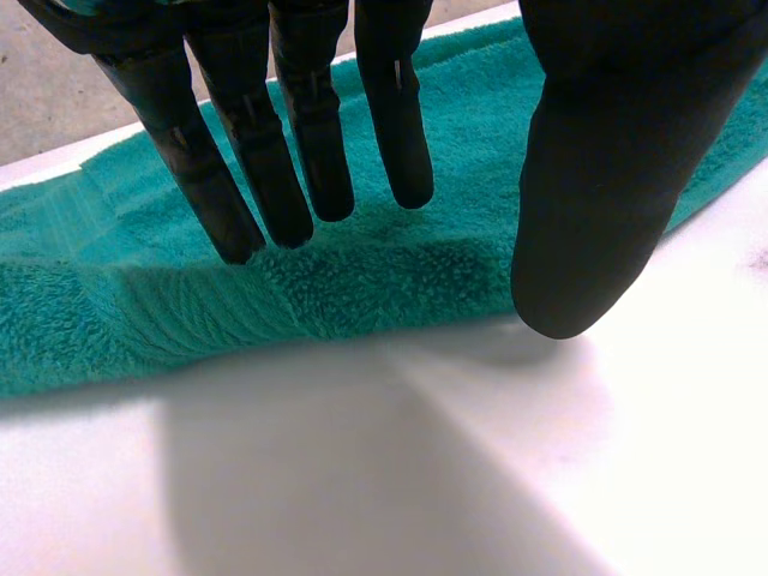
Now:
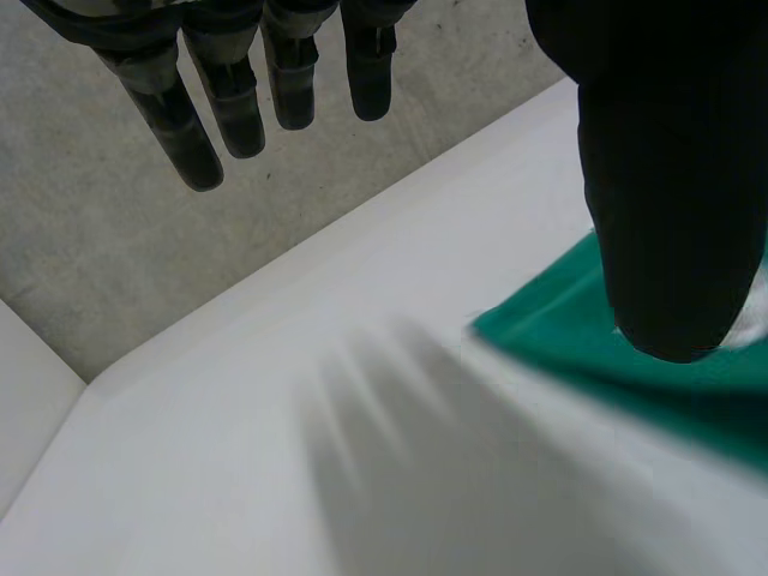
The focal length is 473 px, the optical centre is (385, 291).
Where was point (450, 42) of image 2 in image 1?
out of view
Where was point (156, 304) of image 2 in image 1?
out of view
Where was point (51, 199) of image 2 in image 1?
out of view
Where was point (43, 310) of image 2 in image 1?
out of view
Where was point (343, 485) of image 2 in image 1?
out of view
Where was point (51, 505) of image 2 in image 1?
out of view
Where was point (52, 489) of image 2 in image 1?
out of view
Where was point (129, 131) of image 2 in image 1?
out of view
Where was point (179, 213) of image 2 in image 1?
out of view
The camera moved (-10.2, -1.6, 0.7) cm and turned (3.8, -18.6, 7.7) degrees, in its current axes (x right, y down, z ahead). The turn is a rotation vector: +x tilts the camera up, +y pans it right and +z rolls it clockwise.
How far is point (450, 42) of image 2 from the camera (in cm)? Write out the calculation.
In image 1: out of view, so can't triangulate
Depth ~ 65.4 cm
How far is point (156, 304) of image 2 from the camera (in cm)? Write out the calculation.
In image 1: out of view, so can't triangulate
Depth ~ 63.6 cm
